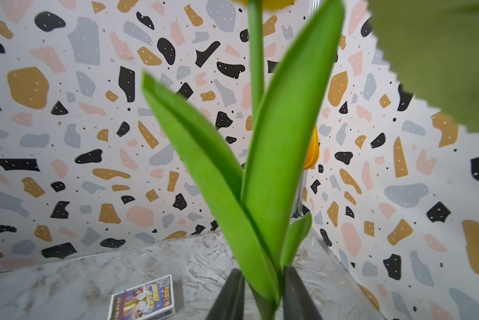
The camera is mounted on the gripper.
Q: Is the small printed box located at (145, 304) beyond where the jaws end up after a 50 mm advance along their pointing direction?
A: yes
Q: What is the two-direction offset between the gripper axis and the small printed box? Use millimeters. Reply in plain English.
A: Needs 190 mm left and 228 mm down to point at the small printed box.
